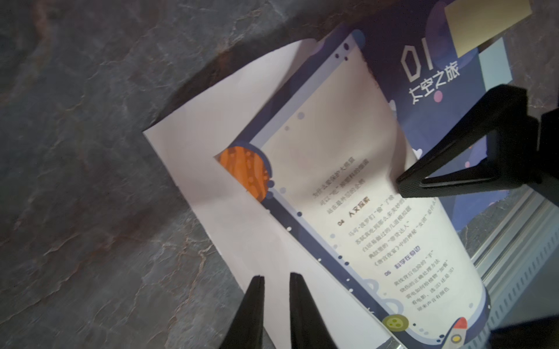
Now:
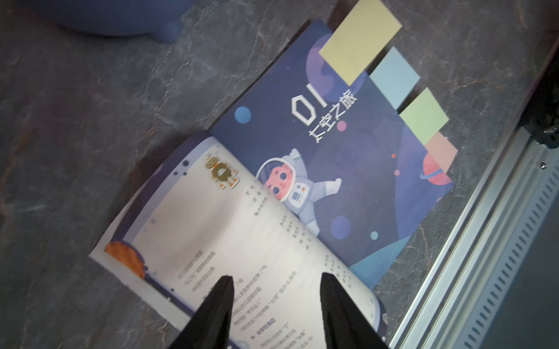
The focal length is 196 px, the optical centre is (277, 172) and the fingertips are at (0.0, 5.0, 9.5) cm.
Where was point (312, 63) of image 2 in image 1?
[434, 17]
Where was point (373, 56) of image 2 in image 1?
[488, 37]
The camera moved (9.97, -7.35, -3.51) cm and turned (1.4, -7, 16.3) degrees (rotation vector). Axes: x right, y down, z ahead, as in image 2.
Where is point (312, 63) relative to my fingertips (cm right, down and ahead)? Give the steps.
In image 1: (434, 17)
Lens distortion: small
Without the rotation = (434, 17) rotated by (-1.4, 7, -16.3) degrees = (417, -34)
Parallax in x = 417 - 312 = 105 px
Pixels from centre = 417 - 277 = 140 px
Depth = (focal length * move right - pixels from centre * move ahead) / parallax = (196 * 9.97 - 140 * (-3.51)) / 105 = (1954.12 - (-491.4)) / 105 = 2445.52 / 105 = 23.3 cm
Right of the camera ~ 4.1 cm
Down from the camera ~ -12.3 cm
From the fingertips = (right, down, depth) - fingertips = (4.1, -12.3, 23.3) - (0.0, 5.0, 9.5) = (4.1, -17.3, 13.8) cm
If I closed now, would that point be between the fingertips? no
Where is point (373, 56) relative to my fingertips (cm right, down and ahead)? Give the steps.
In image 1: (488, 37)
Lens distortion: small
Without the rotation = (488, 37) rotated by (-1.4, 7, -16.3) degrees = (487, -38)
Parallax in x = 487 - 373 = 114 px
Pixels from centre = 487 - 277 = 210 px
Depth = (focal length * move right - pixels from centre * move ahead) / parallax = (196 * 9.97 - 210 * (-3.51)) / 114 = (1954.12 - (-737.1)) / 114 = 2691.22 / 114 = 23.6 cm
Right of the camera ~ 11.6 cm
Down from the camera ~ -13.2 cm
From the fingertips = (right, down, depth) - fingertips = (11.6, -13.2, 23.6) - (0.0, 5.0, 9.5) = (11.6, -18.2, 14.1) cm
If I closed now, would that point be between the fingertips? no
